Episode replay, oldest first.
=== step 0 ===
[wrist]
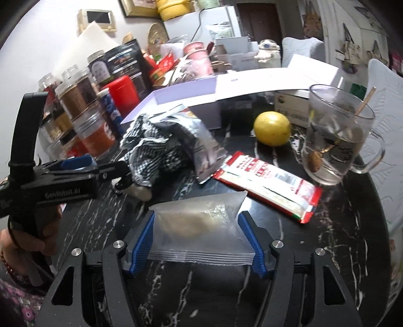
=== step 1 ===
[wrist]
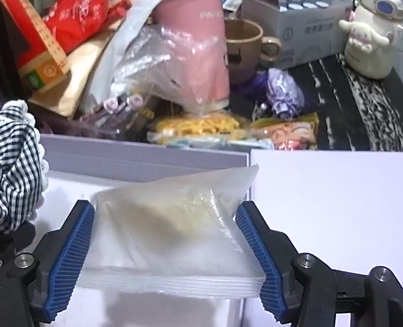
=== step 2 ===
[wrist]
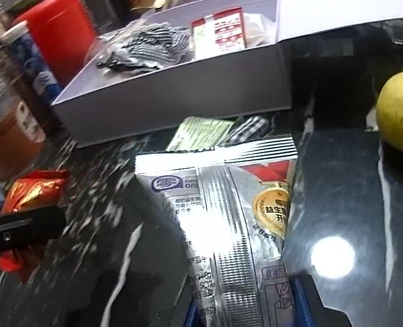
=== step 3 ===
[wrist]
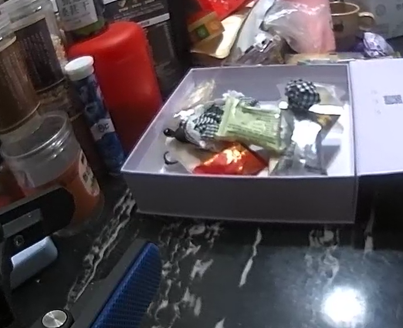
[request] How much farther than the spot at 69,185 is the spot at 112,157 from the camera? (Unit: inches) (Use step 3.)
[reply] about 3.2 inches
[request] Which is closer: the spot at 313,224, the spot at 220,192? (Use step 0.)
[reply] the spot at 313,224
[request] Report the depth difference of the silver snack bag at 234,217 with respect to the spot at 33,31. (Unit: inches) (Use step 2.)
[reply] about -9.8 inches
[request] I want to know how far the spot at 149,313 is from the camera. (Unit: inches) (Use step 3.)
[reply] about 11.4 inches
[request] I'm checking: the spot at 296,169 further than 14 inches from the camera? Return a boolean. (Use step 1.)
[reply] false
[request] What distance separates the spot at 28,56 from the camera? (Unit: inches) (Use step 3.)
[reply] about 13.5 inches
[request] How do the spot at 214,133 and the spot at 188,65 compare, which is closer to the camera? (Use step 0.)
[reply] the spot at 214,133
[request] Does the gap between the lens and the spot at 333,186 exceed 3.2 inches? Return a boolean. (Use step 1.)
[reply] true
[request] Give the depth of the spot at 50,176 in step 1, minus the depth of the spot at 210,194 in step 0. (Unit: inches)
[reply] 2.9 inches
